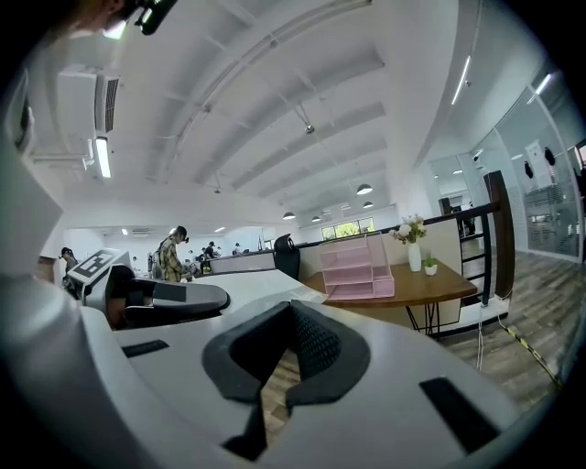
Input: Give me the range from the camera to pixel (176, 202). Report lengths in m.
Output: 3.75m
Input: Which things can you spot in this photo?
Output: Pink organizer, wooden table, flower vase, small potted plant, black chair, people, ceiling lights.
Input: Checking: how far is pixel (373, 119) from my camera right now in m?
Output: 2.60m
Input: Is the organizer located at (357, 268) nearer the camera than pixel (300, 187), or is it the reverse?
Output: The organizer located at (357, 268)
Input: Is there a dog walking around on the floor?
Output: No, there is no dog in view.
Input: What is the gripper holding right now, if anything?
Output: Nothing.
